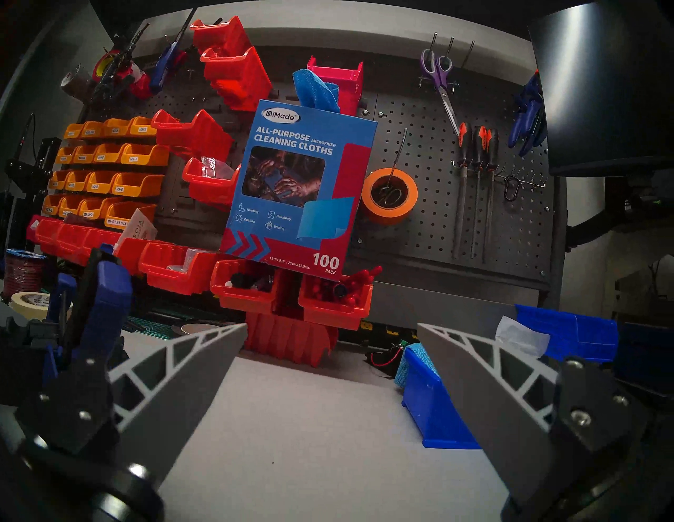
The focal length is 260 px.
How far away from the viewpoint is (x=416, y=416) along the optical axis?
273mm

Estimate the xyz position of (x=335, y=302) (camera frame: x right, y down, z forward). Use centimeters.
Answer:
(0.4, 6.4, 36.8)

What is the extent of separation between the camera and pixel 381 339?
62.1cm

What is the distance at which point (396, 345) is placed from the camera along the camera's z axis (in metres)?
0.441

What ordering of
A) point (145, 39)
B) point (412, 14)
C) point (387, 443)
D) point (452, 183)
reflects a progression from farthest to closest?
point (145, 39)
point (412, 14)
point (452, 183)
point (387, 443)

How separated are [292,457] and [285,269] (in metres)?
0.256

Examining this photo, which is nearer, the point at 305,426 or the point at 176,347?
the point at 176,347

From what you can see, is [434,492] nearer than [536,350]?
Yes

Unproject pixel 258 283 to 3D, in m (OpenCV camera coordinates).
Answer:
(-0.119, 0.040, 0.408)

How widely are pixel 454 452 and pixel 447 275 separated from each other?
0.378m

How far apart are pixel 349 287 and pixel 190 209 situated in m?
0.445

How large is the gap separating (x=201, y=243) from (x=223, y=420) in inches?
17.77

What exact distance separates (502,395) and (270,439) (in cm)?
22.4

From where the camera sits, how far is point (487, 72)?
66.7 centimetres

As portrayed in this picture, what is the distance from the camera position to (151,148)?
560 mm

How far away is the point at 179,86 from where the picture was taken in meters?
0.618

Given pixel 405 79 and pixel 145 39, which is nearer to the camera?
pixel 405 79

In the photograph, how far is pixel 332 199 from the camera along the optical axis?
13.91 inches

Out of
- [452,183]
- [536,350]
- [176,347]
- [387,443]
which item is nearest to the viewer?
[176,347]

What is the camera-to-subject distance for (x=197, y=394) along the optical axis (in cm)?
7.5

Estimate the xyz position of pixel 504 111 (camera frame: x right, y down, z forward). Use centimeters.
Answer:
(41.9, -36.0, 54.8)

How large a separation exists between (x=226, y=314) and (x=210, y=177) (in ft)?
1.171

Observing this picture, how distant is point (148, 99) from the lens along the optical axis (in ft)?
2.051
